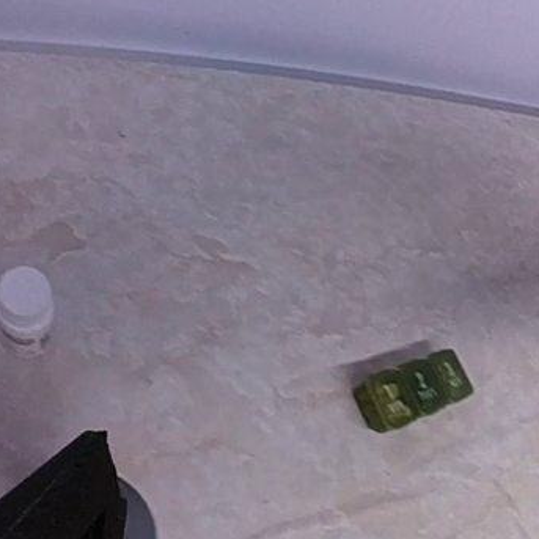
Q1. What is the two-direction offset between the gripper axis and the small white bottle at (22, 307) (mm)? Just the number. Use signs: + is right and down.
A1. [-165, 75]

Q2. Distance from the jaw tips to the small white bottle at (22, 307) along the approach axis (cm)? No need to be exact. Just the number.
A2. 13

